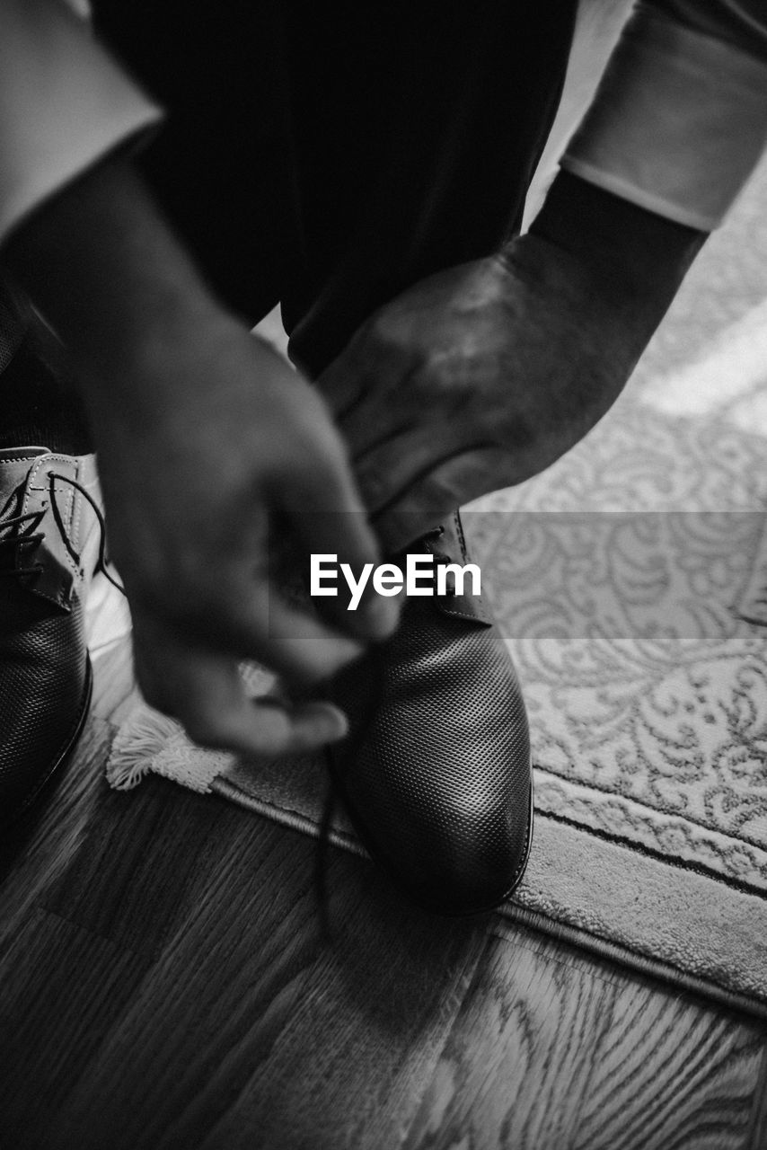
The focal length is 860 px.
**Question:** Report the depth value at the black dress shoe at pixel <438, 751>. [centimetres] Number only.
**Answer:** 37.3

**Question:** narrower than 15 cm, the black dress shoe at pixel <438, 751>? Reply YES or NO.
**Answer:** YES.

